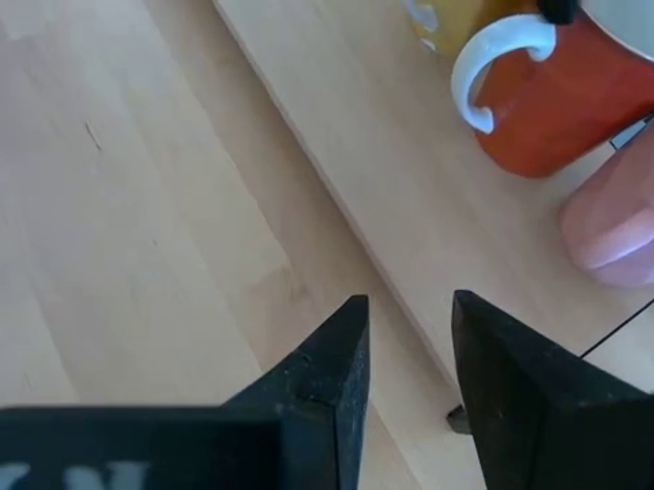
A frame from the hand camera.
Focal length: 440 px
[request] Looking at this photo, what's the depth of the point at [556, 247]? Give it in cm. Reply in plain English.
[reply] The point at [556, 247] has a depth from the camera of 26.7 cm.
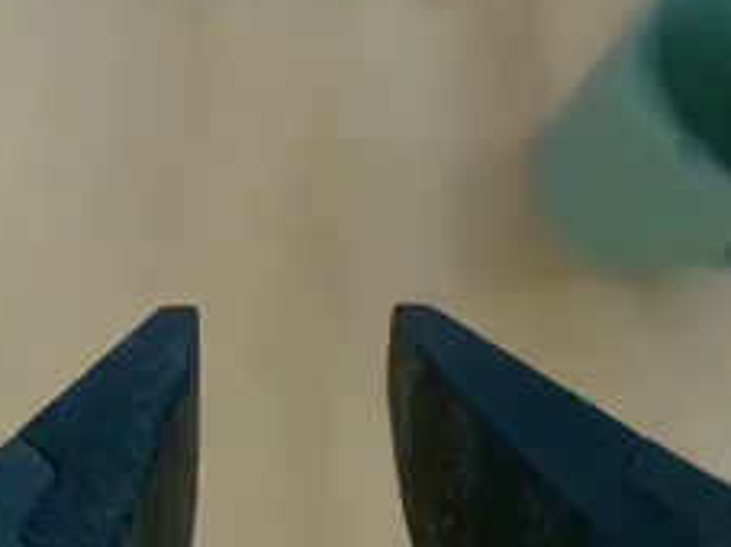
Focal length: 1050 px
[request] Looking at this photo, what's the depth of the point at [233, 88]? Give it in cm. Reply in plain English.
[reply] The point at [233, 88] has a depth from the camera of 40.2 cm.
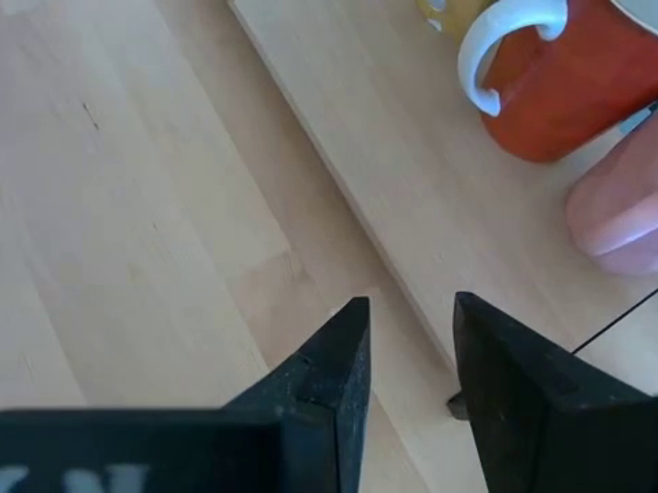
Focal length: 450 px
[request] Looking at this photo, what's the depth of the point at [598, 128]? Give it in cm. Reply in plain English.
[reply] The point at [598, 128] has a depth from the camera of 23.2 cm.
